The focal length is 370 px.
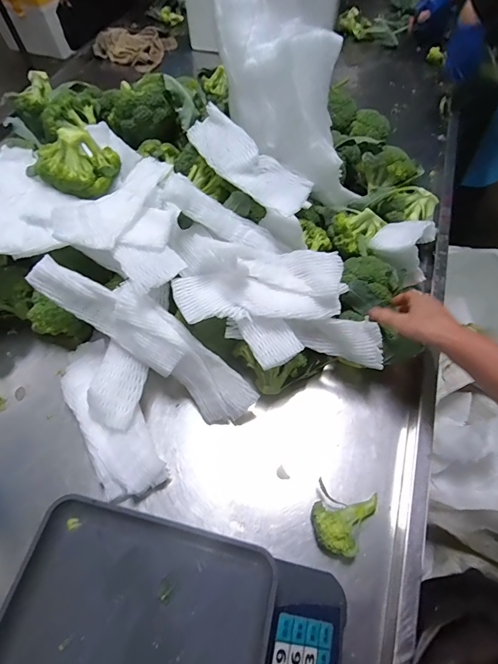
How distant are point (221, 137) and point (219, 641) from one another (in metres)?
0.620

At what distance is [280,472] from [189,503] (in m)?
0.132

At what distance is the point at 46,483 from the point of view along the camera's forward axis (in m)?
0.533

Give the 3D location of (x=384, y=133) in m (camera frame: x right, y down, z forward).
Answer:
(0.312, -0.457, 0.851)

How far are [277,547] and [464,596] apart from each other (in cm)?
22.0

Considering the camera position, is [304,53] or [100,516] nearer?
[100,516]

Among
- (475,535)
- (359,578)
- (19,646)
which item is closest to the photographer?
(19,646)

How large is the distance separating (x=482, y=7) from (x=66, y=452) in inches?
61.28

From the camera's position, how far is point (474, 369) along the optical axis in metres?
0.422

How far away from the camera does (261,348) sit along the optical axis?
1.653ft

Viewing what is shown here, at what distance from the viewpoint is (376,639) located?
43.3 centimetres

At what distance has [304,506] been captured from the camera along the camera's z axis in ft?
1.649

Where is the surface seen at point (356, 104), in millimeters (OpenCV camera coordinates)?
(317, -668, 1086)

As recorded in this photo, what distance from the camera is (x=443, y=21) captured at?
3.952ft

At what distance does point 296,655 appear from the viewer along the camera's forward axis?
36.6 centimetres

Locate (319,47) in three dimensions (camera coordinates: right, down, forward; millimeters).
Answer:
(101, -406, 528)

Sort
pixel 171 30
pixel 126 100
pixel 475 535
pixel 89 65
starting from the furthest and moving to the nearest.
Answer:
pixel 171 30, pixel 89 65, pixel 126 100, pixel 475 535

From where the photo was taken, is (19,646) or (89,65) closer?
(19,646)

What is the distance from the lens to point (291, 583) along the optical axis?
0.390m

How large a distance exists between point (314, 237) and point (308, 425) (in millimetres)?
323

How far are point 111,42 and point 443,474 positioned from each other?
155.2 cm

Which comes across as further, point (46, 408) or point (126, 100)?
point (126, 100)

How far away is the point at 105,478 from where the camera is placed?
50.2 centimetres
